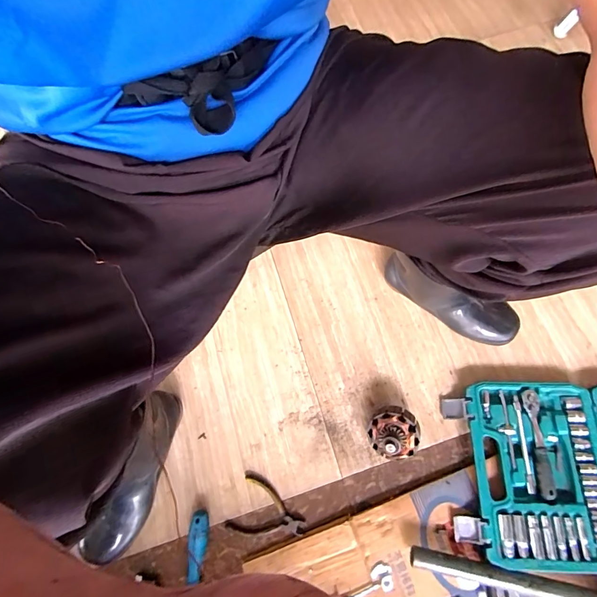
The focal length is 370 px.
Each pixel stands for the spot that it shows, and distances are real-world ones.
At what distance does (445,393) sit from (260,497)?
0.347 metres

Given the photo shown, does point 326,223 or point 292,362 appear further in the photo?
point 292,362

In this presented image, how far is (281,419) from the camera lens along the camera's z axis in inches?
25.09

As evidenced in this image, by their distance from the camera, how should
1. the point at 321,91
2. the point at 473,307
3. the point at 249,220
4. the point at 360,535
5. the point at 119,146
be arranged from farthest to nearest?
the point at 473,307
the point at 360,535
the point at 249,220
the point at 321,91
the point at 119,146

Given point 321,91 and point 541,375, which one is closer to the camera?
point 321,91

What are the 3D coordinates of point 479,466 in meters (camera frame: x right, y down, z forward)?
(0.277, 0.256, 0.560)

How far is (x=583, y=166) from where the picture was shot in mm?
194

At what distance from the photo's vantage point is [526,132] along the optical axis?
0.740 ft

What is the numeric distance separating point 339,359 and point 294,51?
1.552 feet

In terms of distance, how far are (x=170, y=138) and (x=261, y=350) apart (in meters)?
0.436

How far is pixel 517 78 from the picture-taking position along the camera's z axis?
0.777ft

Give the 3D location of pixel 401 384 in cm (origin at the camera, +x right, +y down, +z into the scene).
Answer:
(17.9, 14.9, 63.7)

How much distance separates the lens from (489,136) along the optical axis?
0.805 feet

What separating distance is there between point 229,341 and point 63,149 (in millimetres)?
421

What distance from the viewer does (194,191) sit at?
0.351 metres

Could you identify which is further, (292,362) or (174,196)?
(292,362)

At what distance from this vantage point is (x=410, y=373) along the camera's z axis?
640mm

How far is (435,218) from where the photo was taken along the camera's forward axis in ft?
0.970

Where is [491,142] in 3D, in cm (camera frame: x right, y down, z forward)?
(13.2, -10.7, 24.4)

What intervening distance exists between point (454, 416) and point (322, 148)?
0.480m

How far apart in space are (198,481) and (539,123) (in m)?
0.642

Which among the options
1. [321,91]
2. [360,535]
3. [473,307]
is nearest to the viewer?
[321,91]

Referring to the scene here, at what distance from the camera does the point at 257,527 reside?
585mm
